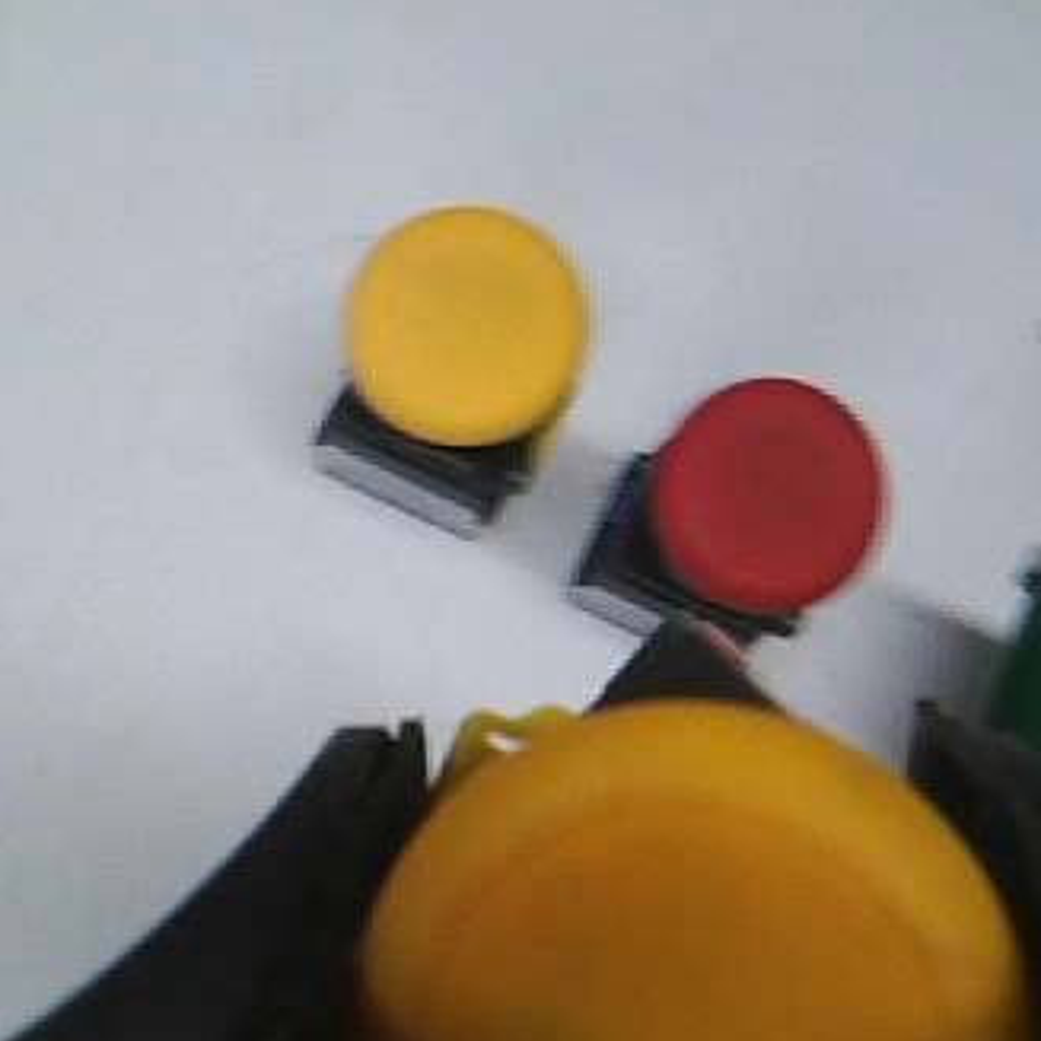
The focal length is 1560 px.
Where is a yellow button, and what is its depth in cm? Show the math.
Pixel: (463, 307)
Opposite edges: (348, 326), (587, 326)
Span in pixels = 587 − 348 = 239 px
True span ≈ 3.6 cm
Distance from the camera = focal length × true span ÷ span in pixels = 1560 × 3.6 ÷ 239 = 23.5 cm
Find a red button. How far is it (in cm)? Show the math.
Pixel: (768, 482)
Opposite edges: (685, 580), (849, 415)
Span in pixels = √((849 − 685)² + (580 − 415)²) = 233 px
True span ≈ 3.8 cm
Distance from the camera = focal length × true span ÷ span in pixels = 1560 × 3.8 ÷ 233 = 25.4 cm
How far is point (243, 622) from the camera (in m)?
0.292
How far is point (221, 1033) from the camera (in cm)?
7.7
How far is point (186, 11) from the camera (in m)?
0.317
